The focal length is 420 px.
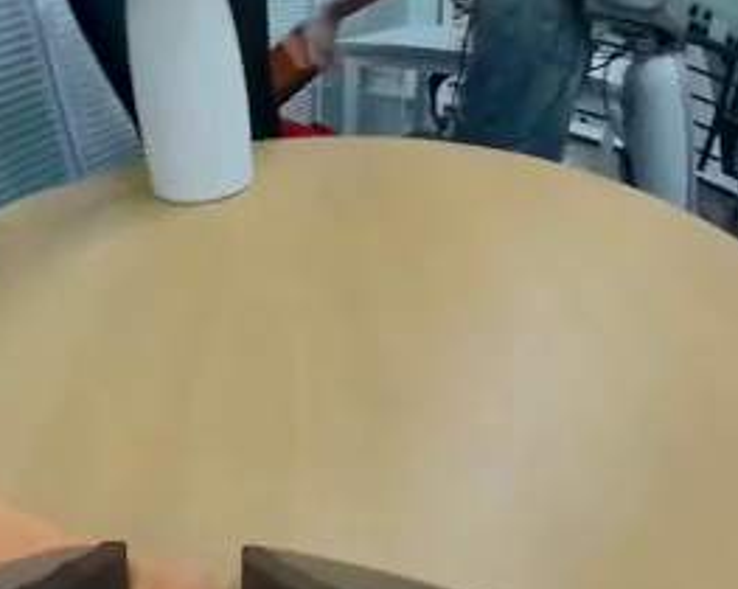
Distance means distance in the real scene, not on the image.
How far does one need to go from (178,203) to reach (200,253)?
3.68 inches

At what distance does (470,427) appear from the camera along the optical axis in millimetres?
192

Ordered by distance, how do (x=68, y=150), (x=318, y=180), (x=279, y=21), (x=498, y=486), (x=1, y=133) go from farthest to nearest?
(x=279, y=21) > (x=68, y=150) > (x=1, y=133) > (x=318, y=180) > (x=498, y=486)

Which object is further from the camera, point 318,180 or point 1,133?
point 1,133

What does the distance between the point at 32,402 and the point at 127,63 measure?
71.5cm

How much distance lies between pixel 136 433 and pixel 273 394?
6.6cm

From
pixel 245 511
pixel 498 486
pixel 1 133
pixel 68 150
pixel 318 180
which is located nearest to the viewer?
pixel 245 511

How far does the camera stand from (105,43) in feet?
1.990

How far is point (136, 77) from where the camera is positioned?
29.7 centimetres

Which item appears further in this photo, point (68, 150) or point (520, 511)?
point (68, 150)

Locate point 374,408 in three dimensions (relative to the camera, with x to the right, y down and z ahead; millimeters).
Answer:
(4, 50, 192)

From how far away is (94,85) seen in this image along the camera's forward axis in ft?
2.366

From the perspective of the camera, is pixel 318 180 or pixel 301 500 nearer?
pixel 301 500

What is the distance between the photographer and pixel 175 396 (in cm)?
17.7

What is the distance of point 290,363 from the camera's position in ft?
0.678

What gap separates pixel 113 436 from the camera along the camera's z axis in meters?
0.153

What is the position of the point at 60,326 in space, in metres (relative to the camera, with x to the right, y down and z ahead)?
(-0.177, 0.016, 0.201)

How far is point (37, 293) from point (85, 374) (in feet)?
0.331

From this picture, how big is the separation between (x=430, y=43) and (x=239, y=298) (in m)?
1.317

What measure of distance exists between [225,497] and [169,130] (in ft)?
0.971

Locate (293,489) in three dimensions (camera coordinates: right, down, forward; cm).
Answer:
(-2.5, 7.5, 15.2)

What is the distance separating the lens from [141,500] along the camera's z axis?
13.3 centimetres

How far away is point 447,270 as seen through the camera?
29.3 cm
